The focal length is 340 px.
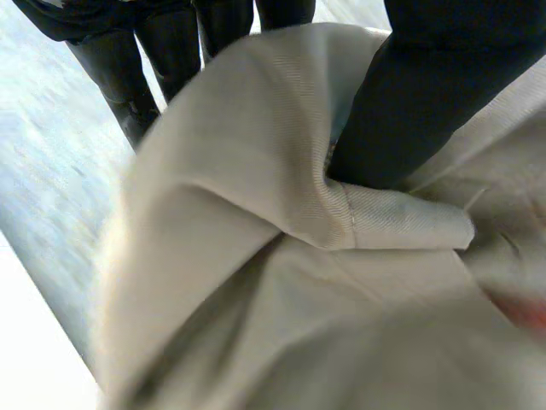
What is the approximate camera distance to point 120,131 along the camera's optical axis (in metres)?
0.470

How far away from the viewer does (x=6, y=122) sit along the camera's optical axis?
47.0 centimetres

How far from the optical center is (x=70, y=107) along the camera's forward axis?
47.5 cm

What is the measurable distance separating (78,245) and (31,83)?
0.249 m

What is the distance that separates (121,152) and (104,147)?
2.6cm

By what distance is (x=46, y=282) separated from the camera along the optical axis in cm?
43.7

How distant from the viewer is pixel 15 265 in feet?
1.438

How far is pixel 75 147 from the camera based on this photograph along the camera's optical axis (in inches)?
18.34

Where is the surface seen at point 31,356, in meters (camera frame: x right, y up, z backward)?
(-0.306, -0.187, -0.418)

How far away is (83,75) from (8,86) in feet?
0.350

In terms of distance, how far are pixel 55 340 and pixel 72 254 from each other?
110mm

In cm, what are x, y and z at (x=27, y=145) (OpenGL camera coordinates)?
(-34.5, 8.7, -46.5)

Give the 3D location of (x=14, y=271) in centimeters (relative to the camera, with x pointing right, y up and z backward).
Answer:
(-34.2, -8.3, -43.6)

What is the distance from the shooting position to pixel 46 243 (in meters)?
0.446

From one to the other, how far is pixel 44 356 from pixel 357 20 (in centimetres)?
63.3

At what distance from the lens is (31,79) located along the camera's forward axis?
0.480 metres

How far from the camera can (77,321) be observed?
1.414ft

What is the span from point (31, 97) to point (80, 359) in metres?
0.369
